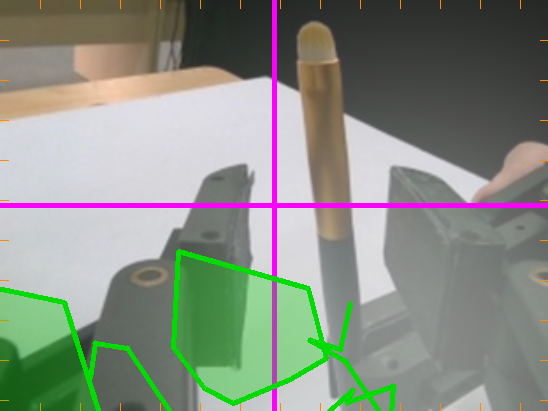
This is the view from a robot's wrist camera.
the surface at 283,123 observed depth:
0.52 metres.
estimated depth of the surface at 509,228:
0.15 metres.
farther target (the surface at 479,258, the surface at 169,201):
The surface at 169,201.
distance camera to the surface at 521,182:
0.16 metres.
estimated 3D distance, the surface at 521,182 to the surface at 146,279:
0.14 metres.
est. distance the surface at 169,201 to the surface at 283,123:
0.22 metres.
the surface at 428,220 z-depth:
0.08 metres.
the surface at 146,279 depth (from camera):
0.07 metres.
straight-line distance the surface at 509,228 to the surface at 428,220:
0.08 metres.
